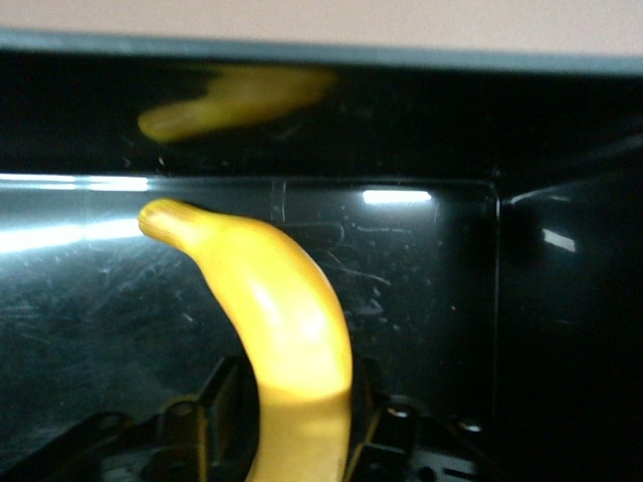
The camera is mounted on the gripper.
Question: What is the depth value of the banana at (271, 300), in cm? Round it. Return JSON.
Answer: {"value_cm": 13}

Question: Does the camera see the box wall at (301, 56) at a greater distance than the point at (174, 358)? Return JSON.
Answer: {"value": false}

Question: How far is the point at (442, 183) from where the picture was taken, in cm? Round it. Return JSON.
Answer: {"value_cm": 17}

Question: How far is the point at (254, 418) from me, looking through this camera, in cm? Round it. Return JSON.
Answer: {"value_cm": 17}

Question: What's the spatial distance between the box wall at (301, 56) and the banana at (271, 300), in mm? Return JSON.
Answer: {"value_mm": 81}

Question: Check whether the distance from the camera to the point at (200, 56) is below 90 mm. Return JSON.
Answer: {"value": true}

